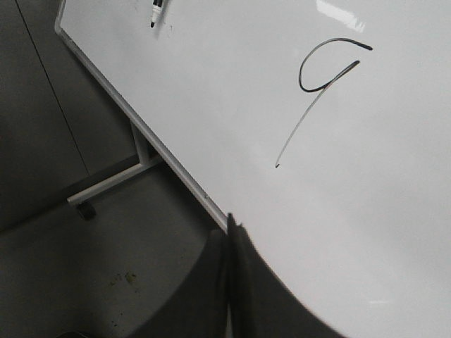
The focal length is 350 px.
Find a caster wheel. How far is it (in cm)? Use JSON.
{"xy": [87, 211], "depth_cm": 129.4}
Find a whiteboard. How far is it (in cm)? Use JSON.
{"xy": [348, 221], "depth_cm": 35.1}
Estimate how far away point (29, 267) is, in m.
1.167
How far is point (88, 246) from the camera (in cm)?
122.3
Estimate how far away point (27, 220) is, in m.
1.253
